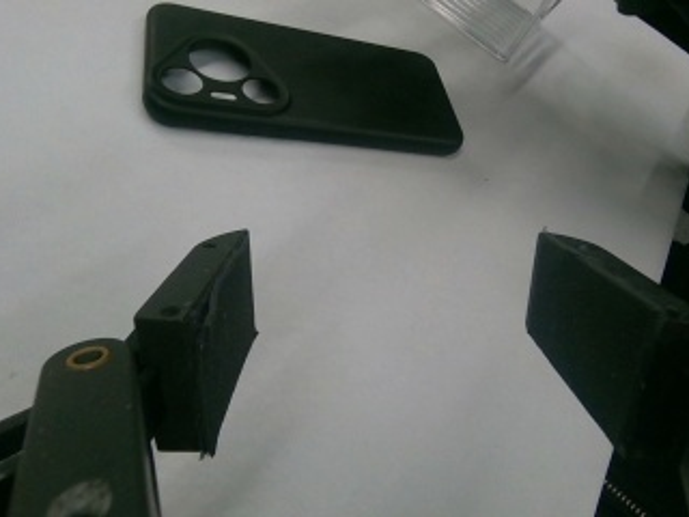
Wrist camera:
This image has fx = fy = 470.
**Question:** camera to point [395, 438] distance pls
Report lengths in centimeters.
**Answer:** 17.1 cm

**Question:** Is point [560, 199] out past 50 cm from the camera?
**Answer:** No

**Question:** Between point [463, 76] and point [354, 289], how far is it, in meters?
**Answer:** 0.188 m

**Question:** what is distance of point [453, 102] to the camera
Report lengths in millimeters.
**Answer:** 289 mm

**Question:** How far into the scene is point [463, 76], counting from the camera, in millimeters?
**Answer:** 307 mm

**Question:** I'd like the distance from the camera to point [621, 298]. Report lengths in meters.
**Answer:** 0.080 m

